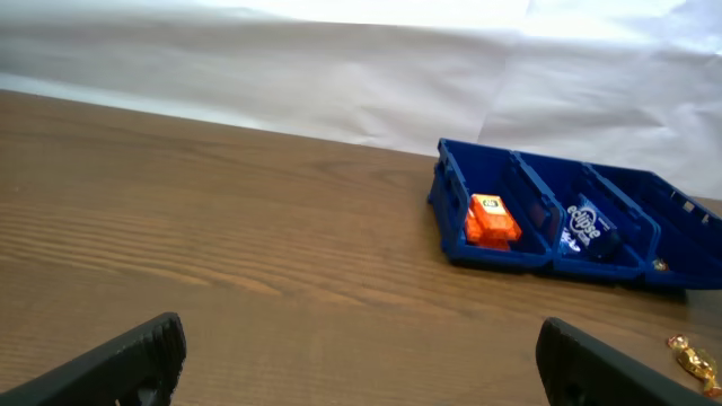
If the end effector should aim straight at the loose gold candy, what in-plane move is needed? Reply in plain English. You point straight at the loose gold candy after moving 0.283 metres right and 0.189 metres down.
Give the along-axis distance from the fingertip plane to the tray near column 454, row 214. Reply in plain English. The along-axis distance from the fingertips to the tray works out to 0.282 metres.
Is the loose gold candy beyond where the jaws end up after a 0.22 metres advance along their pointing direction? no
gripper has to go left to reach the tray? no
